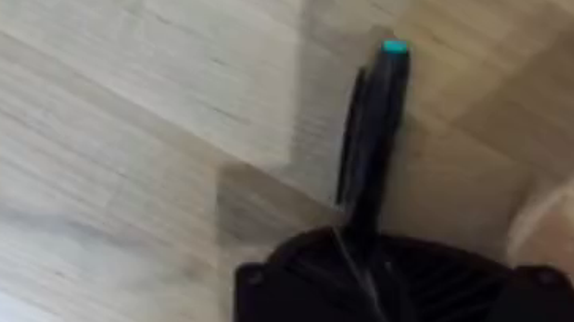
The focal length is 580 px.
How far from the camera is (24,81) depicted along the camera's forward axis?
0.585 ft

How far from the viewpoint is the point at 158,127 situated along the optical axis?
0.189 m

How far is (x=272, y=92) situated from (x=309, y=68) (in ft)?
0.045

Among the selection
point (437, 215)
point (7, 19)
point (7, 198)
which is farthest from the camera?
point (437, 215)

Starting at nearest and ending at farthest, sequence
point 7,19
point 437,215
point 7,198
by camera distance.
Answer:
point 7,19 < point 7,198 < point 437,215

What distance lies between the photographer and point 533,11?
0.189m

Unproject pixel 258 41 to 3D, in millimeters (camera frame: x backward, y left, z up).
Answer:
(-183, 9, 37)

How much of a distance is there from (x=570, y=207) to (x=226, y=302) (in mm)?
128

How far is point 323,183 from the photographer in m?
0.203

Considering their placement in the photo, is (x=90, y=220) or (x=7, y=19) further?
(x=90, y=220)

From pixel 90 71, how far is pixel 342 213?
0.099m

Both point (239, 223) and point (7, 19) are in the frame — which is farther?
point (239, 223)

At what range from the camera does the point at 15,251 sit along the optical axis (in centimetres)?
19.9

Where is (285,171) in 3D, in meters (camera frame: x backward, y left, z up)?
(-0.200, 0.001, -0.004)

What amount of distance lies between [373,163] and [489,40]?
0.052 meters

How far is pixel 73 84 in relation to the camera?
181mm

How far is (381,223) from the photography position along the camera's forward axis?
8.31 inches

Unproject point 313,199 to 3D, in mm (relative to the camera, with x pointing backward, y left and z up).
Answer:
(-205, -9, -14)

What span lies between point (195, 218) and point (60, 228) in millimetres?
48

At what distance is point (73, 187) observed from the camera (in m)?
0.193

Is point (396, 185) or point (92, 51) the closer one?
point (92, 51)

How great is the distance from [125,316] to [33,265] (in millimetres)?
40

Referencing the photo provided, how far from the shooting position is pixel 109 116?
18.6 cm
